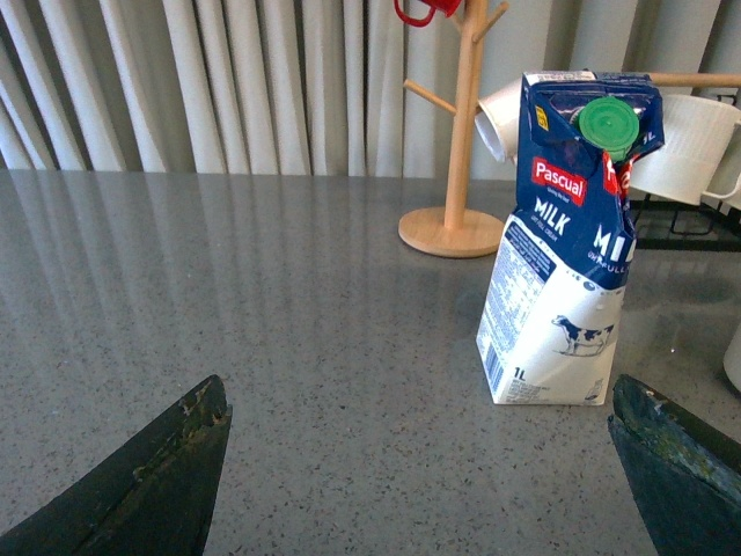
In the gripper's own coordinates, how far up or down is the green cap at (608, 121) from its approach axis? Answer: Up by 2.6 centimeters.
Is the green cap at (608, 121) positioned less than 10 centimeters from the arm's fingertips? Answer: No.
